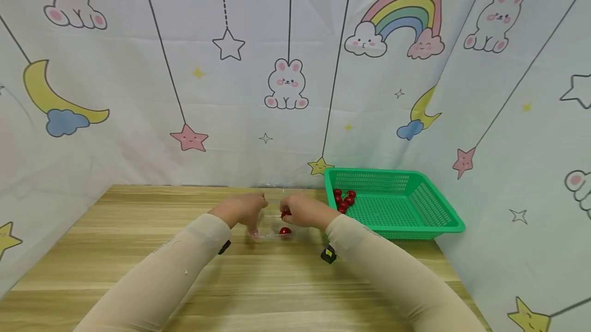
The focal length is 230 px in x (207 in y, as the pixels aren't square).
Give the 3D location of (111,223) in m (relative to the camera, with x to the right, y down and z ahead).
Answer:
(-0.513, 0.175, 0.616)

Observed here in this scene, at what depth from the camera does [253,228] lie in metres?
0.550

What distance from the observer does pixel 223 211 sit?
0.453 m

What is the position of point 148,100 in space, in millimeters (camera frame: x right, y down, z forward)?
(-379, -184, 569)

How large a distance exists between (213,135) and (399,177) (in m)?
0.618

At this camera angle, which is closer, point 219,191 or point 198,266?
point 198,266

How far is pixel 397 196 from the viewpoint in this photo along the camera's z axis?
2.597ft

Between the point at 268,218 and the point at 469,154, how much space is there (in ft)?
1.959

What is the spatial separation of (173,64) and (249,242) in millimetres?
517

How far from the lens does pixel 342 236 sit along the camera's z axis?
438 mm

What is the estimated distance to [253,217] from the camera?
0.525 m

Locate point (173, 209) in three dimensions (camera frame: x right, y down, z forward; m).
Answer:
(-0.370, 0.142, 0.665)

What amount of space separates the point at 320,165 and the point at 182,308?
536 millimetres

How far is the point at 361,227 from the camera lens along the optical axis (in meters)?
0.454

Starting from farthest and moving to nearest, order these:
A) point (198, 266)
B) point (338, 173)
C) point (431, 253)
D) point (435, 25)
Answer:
point (338, 173), point (431, 253), point (435, 25), point (198, 266)

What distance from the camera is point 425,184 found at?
0.729 m

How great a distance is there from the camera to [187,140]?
65.4 cm

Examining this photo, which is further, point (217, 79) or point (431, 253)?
point (431, 253)

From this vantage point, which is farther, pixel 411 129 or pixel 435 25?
pixel 411 129

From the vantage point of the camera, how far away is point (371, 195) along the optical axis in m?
0.797

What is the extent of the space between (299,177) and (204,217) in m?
0.401

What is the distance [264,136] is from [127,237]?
0.462 m

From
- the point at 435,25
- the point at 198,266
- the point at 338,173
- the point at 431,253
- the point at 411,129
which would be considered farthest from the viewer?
the point at 338,173
